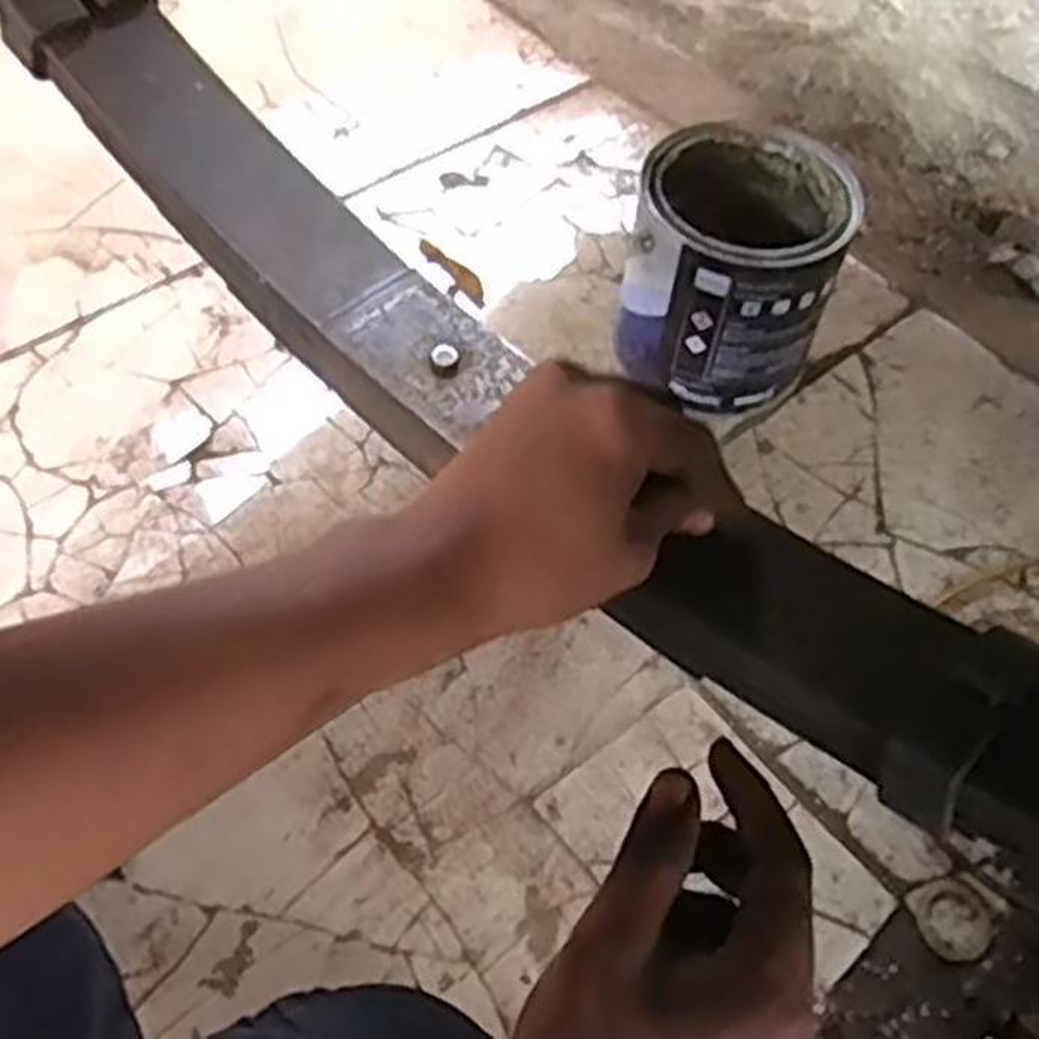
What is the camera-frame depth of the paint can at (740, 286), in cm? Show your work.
Edges: (740, 123), (740, 415)
Actual size across the view ≈ 20.8 cm
Size in the image = 415 − 123 = 292 px
Focal length ≈ 1070 px
Depth = focal length × actual size / size in the image = 1070 × 20.8 / 292 = 76.2 cm
